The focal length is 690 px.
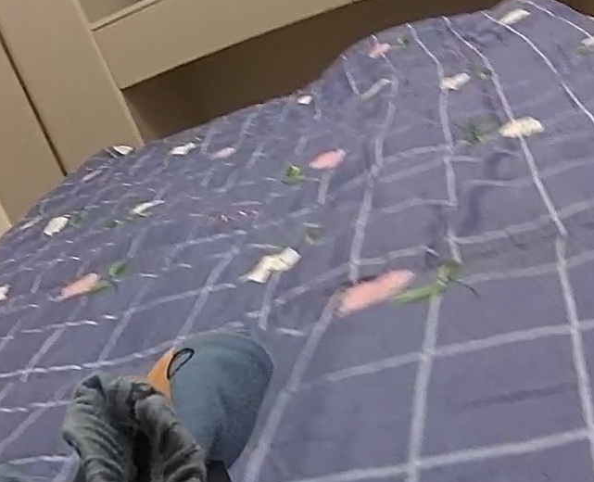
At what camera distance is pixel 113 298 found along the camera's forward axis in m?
0.574

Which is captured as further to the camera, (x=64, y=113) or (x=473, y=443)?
(x=64, y=113)

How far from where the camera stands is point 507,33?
3.060 feet

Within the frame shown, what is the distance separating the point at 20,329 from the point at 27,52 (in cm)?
150.3

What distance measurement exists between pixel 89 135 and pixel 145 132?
0.165 m

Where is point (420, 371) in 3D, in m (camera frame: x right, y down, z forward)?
(0.054, 0.054, 0.290)

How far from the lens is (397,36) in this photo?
3.845 feet

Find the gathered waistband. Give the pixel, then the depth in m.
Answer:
(141, 470), 0.120 m

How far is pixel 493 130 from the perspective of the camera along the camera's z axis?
592mm

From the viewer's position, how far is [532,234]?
38.7 cm

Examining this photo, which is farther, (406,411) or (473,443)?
(406,411)

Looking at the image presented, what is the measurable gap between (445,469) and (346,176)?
42.4 centimetres

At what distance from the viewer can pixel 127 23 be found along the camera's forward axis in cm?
179.1

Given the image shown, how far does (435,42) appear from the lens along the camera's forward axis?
106.3 cm

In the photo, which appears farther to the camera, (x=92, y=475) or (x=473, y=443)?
(x=473, y=443)

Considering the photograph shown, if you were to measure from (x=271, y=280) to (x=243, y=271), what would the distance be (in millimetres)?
47

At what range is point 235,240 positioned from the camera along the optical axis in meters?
0.607

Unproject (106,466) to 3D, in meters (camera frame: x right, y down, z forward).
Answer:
(-0.034, 0.040, 0.115)
